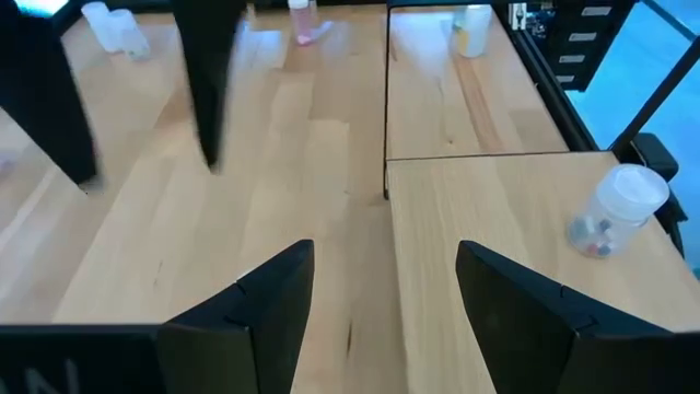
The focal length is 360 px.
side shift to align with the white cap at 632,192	right by 0.154 metres
